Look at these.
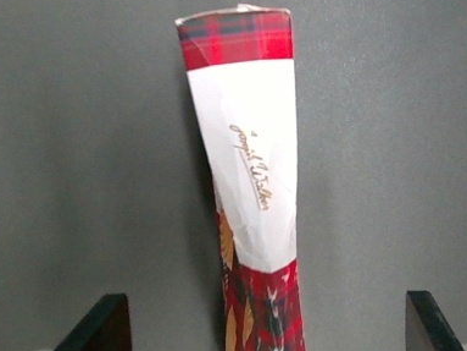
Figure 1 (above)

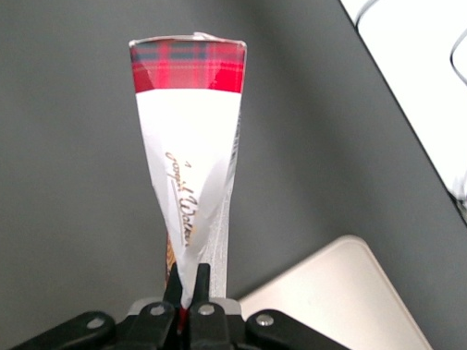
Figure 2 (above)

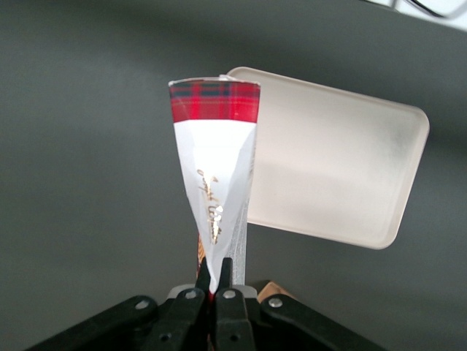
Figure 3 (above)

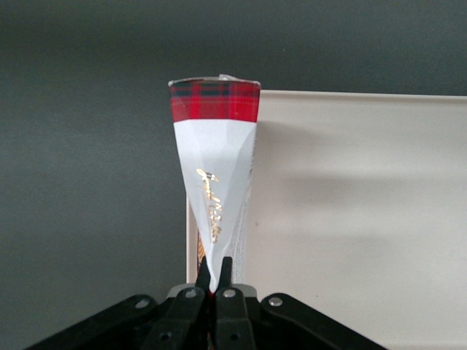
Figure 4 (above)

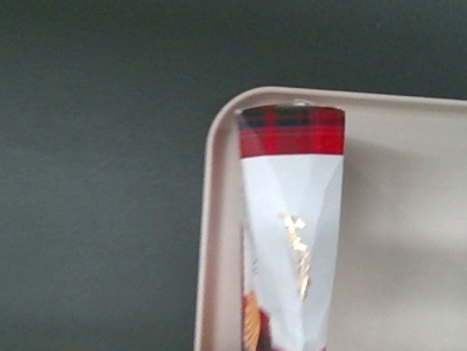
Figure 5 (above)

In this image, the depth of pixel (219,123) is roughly 12 inches.
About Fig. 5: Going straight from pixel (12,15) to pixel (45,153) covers 3 inches.
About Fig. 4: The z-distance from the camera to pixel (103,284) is 11 inches.
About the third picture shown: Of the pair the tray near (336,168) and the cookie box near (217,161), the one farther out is the tray.
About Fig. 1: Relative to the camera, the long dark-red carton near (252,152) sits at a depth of 7 inches.
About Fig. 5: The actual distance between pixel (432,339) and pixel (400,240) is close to 2 inches.
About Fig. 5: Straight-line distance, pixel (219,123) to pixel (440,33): 5 inches.
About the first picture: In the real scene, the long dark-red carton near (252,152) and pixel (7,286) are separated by 8 inches, point to point.
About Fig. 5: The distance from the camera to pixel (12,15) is 12 inches.
